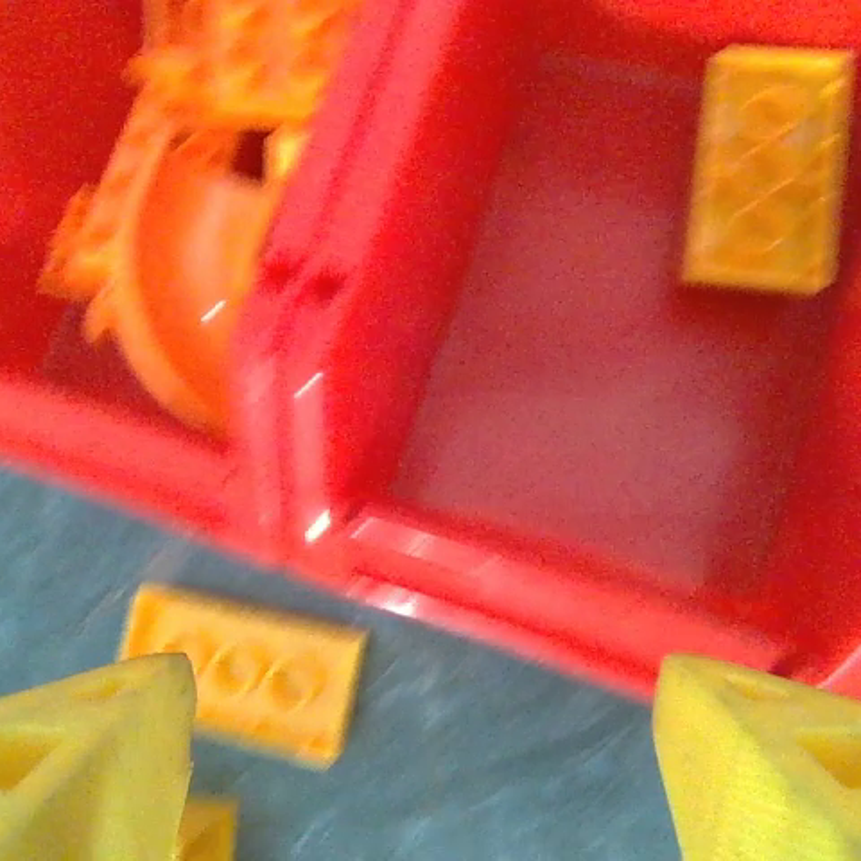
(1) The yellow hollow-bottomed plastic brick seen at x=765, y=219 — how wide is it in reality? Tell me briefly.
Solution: Just about 35 millimeters.
